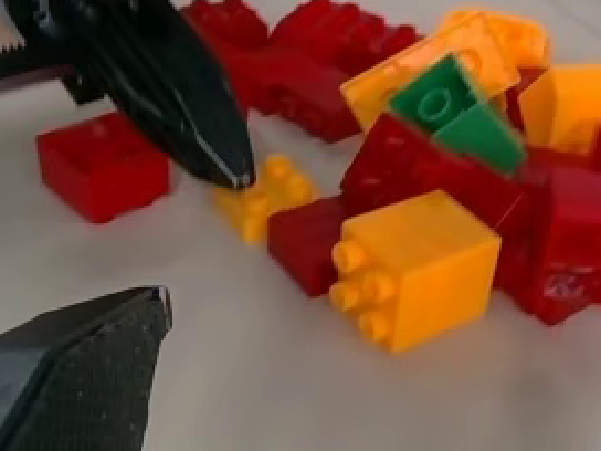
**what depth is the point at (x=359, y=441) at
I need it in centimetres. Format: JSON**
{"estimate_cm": 23.3}

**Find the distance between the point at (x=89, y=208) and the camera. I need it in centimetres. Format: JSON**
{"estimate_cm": 29.7}

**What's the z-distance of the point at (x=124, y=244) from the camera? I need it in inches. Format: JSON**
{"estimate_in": 11.7}

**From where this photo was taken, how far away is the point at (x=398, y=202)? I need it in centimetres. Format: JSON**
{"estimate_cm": 28.7}

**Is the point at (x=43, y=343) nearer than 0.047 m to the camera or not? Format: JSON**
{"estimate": false}

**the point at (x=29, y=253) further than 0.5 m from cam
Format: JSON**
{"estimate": false}

